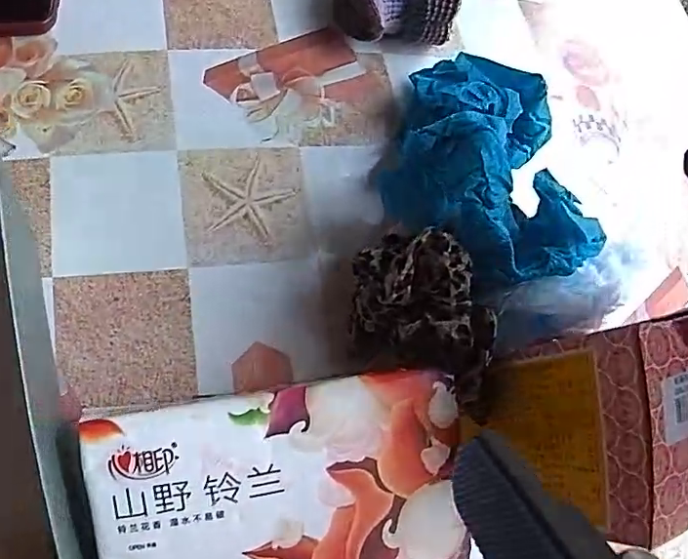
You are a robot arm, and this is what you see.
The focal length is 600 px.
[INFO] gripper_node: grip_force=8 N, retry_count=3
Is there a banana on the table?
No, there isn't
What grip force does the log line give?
8 N
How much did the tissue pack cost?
I can't tell the price of the tissue pack from the photo.
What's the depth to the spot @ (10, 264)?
17.4 centimetres
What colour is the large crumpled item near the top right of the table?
Teal blue
